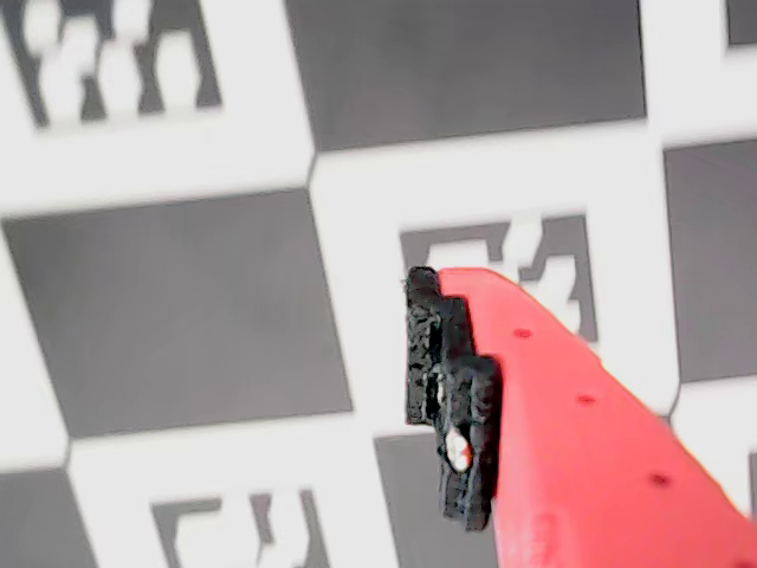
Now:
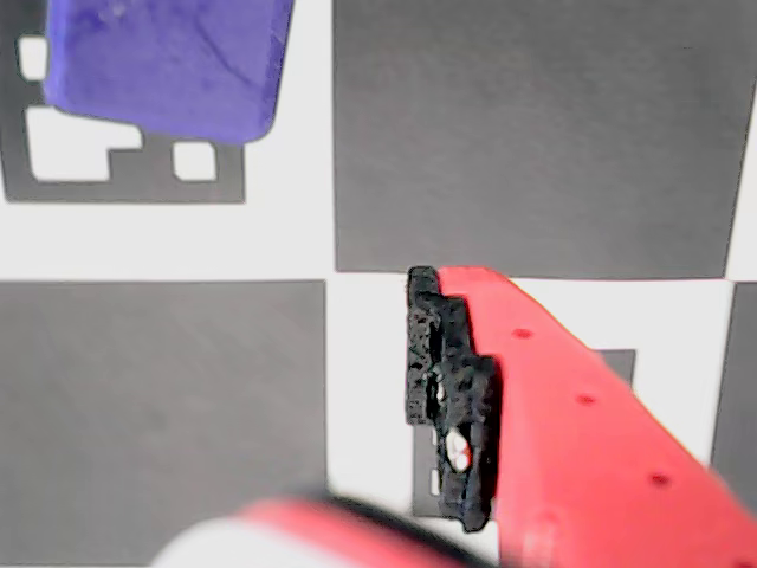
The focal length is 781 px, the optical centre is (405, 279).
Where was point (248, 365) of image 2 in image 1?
out of view
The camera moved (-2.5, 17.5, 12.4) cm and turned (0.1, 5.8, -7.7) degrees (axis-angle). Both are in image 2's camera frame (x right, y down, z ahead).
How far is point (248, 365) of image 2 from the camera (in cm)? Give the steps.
Same point in image 1: out of view, so can't triangulate
Estimated depth ≈ 27.6 cm
